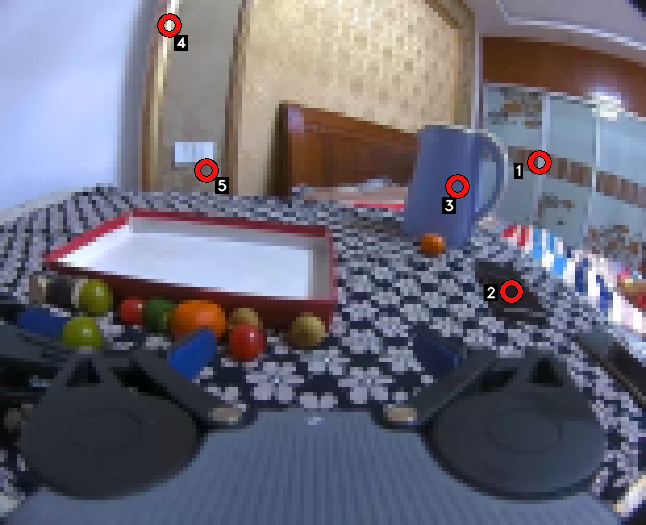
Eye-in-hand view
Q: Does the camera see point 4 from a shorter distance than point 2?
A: no
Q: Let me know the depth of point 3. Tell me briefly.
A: Looks like 505 millimetres.
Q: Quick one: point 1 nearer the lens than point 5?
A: no
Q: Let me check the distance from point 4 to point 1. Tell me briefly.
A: Best guess: 3585 millimetres.
